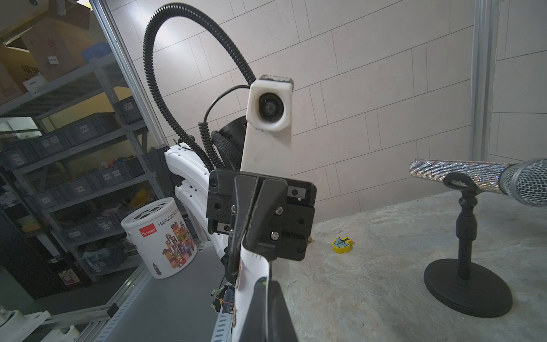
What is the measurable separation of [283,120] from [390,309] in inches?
16.67

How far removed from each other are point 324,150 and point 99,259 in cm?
296.4

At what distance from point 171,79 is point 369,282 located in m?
0.807

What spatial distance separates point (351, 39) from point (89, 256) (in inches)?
127.57

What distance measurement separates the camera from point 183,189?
1.422 feet

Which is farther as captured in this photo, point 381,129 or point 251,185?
point 381,129

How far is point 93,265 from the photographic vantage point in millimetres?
2379

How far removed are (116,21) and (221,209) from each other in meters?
0.781

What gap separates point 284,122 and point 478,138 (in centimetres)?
77.7

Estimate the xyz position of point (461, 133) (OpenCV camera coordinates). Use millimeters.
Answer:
(631, -145, 615)

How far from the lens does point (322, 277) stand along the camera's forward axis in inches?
19.23

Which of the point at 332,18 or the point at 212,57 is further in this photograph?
the point at 212,57

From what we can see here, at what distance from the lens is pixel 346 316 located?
15.29 inches

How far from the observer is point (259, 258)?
116mm

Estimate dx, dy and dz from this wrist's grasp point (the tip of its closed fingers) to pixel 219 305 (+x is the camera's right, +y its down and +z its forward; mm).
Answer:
(-117, 245, 396)

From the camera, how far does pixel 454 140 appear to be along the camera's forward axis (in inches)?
24.55

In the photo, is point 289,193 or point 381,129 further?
point 381,129

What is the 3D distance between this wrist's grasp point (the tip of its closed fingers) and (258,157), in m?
0.105

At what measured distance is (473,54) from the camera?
0.547m

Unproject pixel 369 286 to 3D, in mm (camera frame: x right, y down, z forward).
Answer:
(234, 218, 427)

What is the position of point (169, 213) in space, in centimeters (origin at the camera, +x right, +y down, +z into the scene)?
(-33.4, 10.5, 67.3)

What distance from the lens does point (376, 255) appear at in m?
0.494

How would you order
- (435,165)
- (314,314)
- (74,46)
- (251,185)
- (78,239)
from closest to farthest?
(251,185)
(435,165)
(314,314)
(74,46)
(78,239)

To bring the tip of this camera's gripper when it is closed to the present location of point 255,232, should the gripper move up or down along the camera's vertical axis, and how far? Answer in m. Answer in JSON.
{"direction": "up", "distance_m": 0.019}

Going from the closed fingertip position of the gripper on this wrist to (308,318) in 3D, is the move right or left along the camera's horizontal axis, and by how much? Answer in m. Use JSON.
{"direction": "right", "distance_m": 0.093}

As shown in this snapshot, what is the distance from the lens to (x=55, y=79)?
1.709 m

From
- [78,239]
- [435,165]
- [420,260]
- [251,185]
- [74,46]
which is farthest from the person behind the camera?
[78,239]
